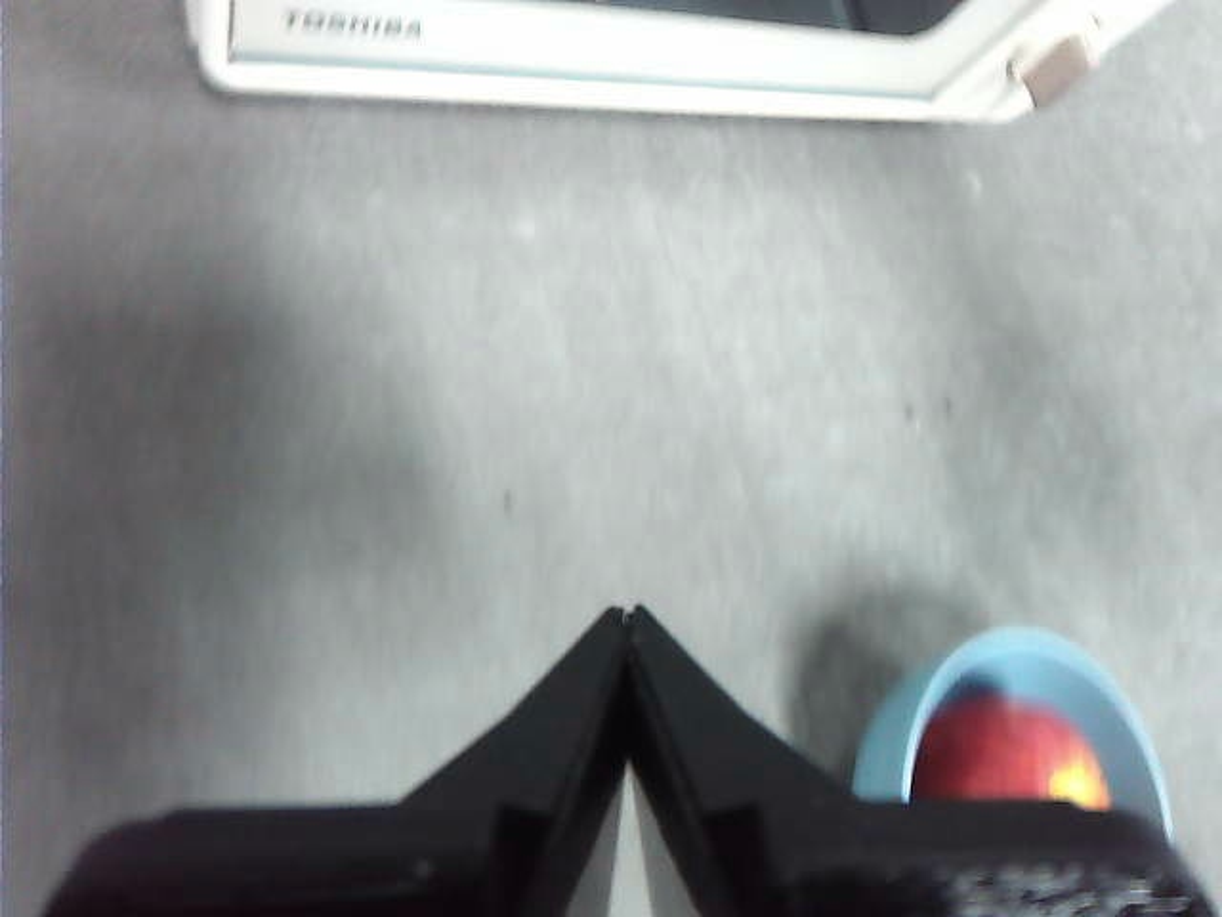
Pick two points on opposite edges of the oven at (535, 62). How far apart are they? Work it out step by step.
Real size: about 34.3 cm
Opposite edges: (199, 62), (1098, 62)
Apparent size = 1098 - 199 = 899 px
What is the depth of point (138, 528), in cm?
24.9
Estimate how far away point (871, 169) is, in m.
0.419
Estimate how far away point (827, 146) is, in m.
0.410
